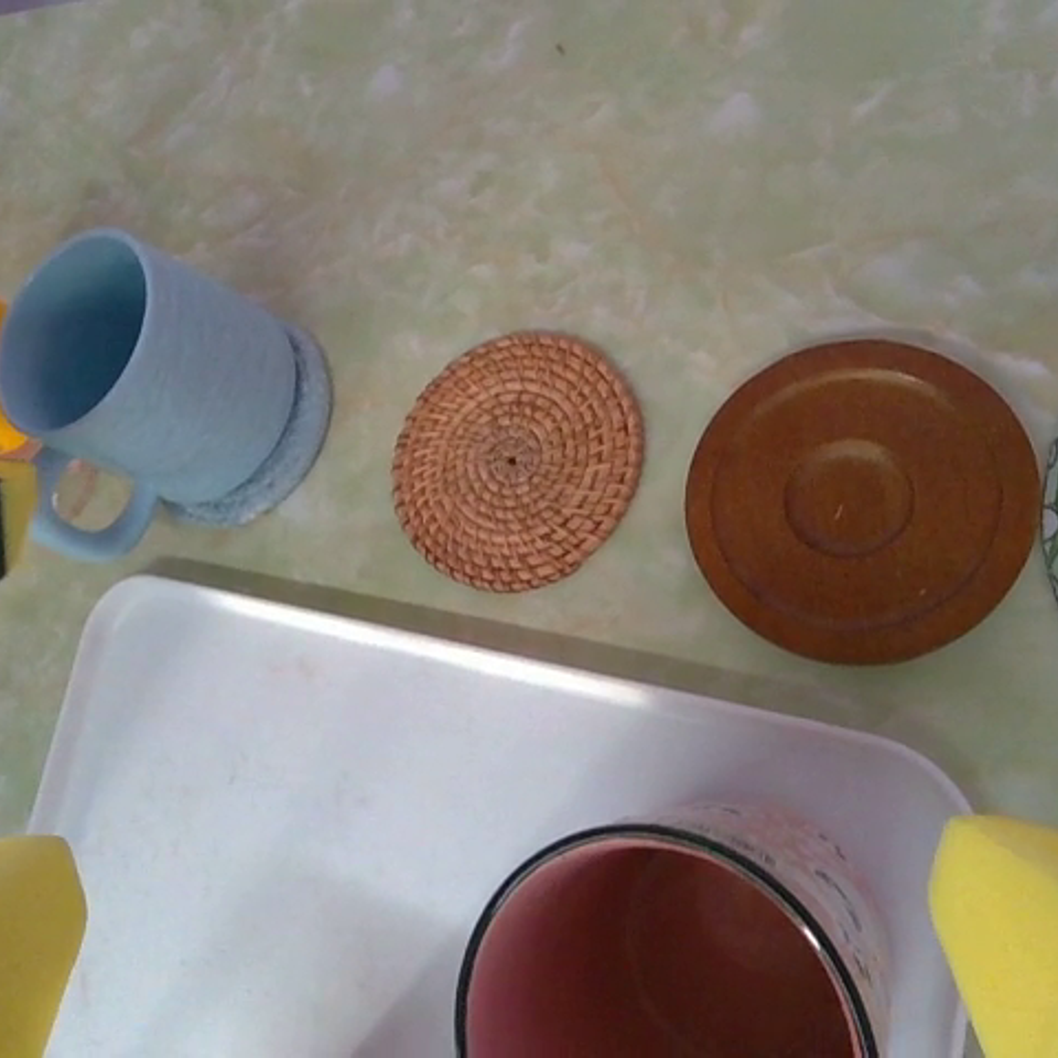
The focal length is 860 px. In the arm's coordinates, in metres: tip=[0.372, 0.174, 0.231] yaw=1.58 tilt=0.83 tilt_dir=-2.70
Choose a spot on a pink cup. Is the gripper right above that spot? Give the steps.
Pink cup: at (671, 959)
Spot straight below the gripper: (704, 829)
Offset right in the image ≈ -0.038 m
Offset up in the image ≈ -0.044 m
Image right, in the arm's axes = (cos(yaw), sin(yaw)) = (cos(1.58), sin(1.58)) = (-0.009, 1.000)
Image up, in the arm's axes = (-sin(yaw), cos(yaw)) = (-1.000, -0.009)
Move = offset right * image right + offset up * image up = -0.038 * (-0.009, 1.000) + (-0.044) * (-1.000, -0.009) = (0.044, -0.038) m
Target = tip + move = (0.372, 0.174) + (0.044, -0.038) = (0.416, 0.136) m
Distance to move = sqrt(0.044^2 + (-0.038)^2) = 0.058 m
Lined up (within 0.02 m)? 0.058 >= 0.02, so no
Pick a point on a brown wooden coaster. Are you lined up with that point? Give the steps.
Brown wooden coaster: at (862, 494)
Spot straight below the gripper: (704, 829)
Offset right in the image ≈ 0.039 m
Offset up in the image ≈ 0.101 m
Image right, in the arm's axes = (cos(yaw), sin(yaw)) = (cos(1.58), sin(1.58)) = (-0.009, 1.000)
Image up, in the arm's axes = (-sin(yaw), cos(yaw)) = (-1.000, -0.009)
Move = offset right * image right + offset up * image up = 0.039 * (-0.009, 1.000) + 0.101 * (-1.000, -0.009) = (-0.101, 0.038) m
Target = tip + move = (0.372, 0.174) + (-0.101, 0.038) = (0.271, 0.212) m
Distance to move = sqrt((-0.101)^2 + 0.038^2) = 0.108 m
Lined up (within 0.02 m)? 0.108 >= 0.02, so no
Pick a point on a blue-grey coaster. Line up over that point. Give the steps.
Blue-grey coaster: at (298, 446)
Spot straight below the gripper: (704, 829)
Offset right in the image ≈ -0.191 m
Offset up in the image ≈ 0.163 m
Image right, in the arm's axes = (cos(yaw), sin(yaw)) = (cos(1.58), sin(1.58)) = (-0.009, 1.000)
Image up, in the arm's axes = (-sin(yaw), cos(yaw)) = (-1.000, -0.009)
Move = offset right * image right + offset up * image up = -0.191 * (-0.009, 1.000) + 0.163 * (-1.000, -0.009) = (-0.161, -0.192) m
Target = tip + move = (0.372, 0.174) + (-0.161, -0.192) = (0.211, -0.018) m
Distance to move = sqrt((-0.161)^2 + (-0.192)^2) = 0.251 m
Lined up before moving (within 0.02 m)? 0.251 >= 0.02, so no
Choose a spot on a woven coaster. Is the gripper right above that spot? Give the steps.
Woven coaster: at (519, 459)
Spot straight below the gripper: (704, 829)
Offset right in the image ≈ -0.085 m
Offset up in the image ≈ 0.137 m
Image right, in the arm's axes = (cos(yaw), sin(yaw)) = (cos(1.58), sin(1.58)) = (-0.009, 1.000)
Image up, in the arm's axes = (-sin(yaw), cos(yaw)) = (-1.000, -0.009)
Move = offset right * image right + offset up * image up = -0.085 * (-0.009, 1.000) + 0.137 * (-1.000, -0.009) = (-0.136, -0.086) m
Target = tip + move = (0.372, 0.174) + (-0.136, -0.086) = (0.236, 0.088) m
Distance to move = sqrt((-0.136)^2 + (-0.086)^2) = 0.161 m
Lined up (within 0.02 m)? 0.161 >= 0.02, so no
